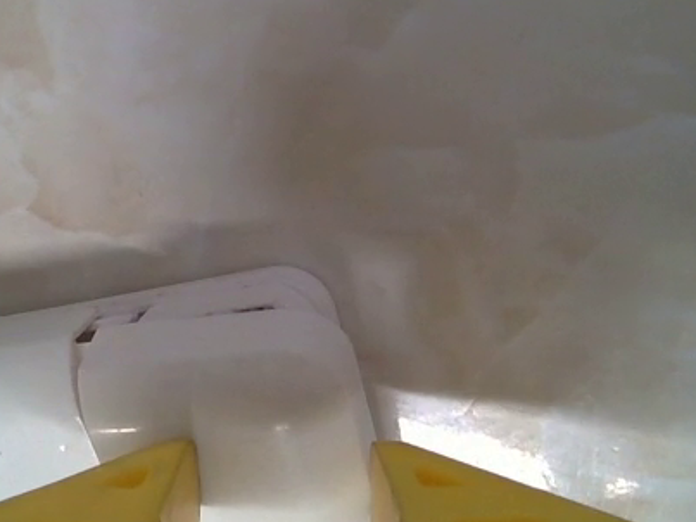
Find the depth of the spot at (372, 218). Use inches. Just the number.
4
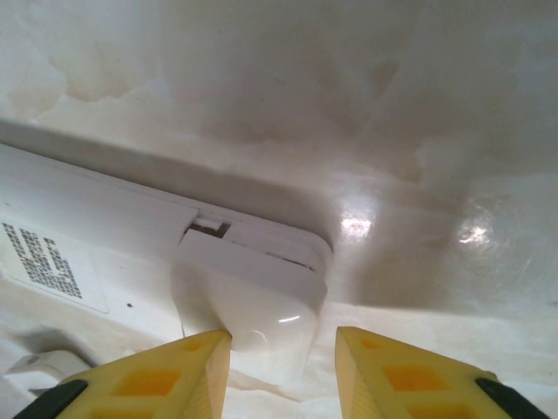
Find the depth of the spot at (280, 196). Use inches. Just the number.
3
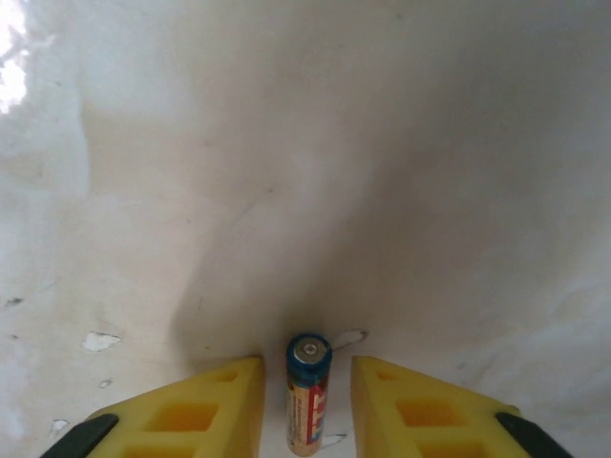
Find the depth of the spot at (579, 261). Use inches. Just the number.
3
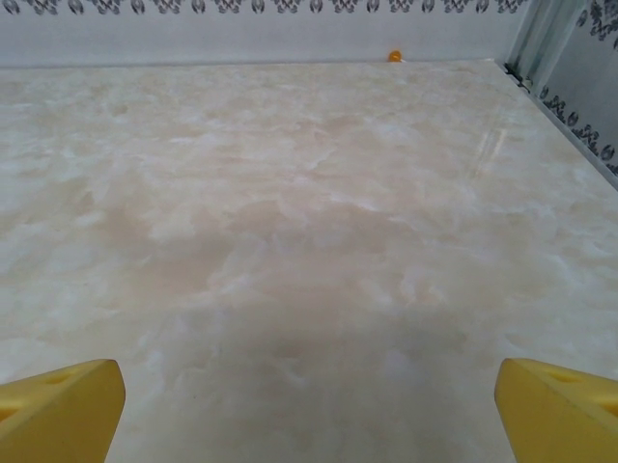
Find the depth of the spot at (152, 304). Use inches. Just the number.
8
